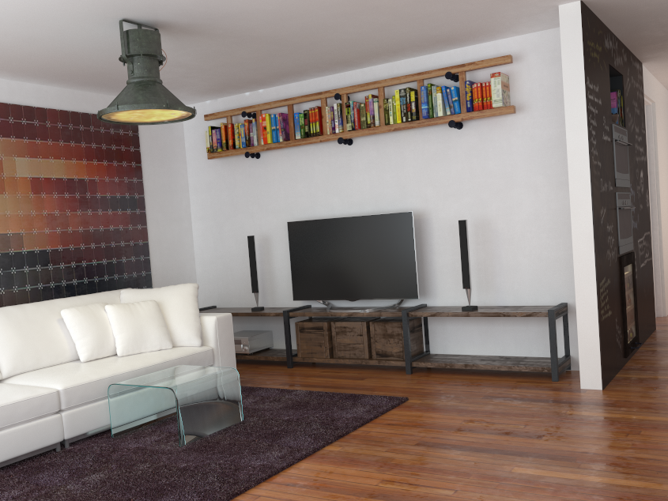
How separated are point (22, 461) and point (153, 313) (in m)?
1.41

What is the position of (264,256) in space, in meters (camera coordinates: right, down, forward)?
(-0.65, 0.06, 6.62)

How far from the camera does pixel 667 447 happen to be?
3.35 metres

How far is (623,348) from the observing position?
203 inches

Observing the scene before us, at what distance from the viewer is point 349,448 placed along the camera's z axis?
3734mm

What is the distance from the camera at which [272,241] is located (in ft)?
21.5

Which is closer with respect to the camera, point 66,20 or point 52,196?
point 66,20

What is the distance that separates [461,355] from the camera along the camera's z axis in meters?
5.59

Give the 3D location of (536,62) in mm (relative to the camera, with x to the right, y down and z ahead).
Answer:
(1489, -1386, 5152)

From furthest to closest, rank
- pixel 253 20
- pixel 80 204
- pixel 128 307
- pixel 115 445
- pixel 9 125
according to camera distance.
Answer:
pixel 80 204, pixel 9 125, pixel 128 307, pixel 253 20, pixel 115 445

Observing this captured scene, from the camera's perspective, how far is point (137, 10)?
4069mm

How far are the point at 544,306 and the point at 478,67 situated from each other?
1847 millimetres

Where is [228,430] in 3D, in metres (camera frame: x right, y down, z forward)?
(-0.63, 1.08, 4.19)

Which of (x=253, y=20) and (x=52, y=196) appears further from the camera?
(x=52, y=196)

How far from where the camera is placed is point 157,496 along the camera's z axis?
319cm

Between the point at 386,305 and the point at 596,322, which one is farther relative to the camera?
the point at 386,305

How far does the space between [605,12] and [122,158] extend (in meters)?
4.15

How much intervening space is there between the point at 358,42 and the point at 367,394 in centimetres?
251

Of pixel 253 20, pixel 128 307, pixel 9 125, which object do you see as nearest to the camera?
pixel 253 20

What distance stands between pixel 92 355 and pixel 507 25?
365cm

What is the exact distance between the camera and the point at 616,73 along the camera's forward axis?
5.51 m

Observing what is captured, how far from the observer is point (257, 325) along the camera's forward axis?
22.0 ft

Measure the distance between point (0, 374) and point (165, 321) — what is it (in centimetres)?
117
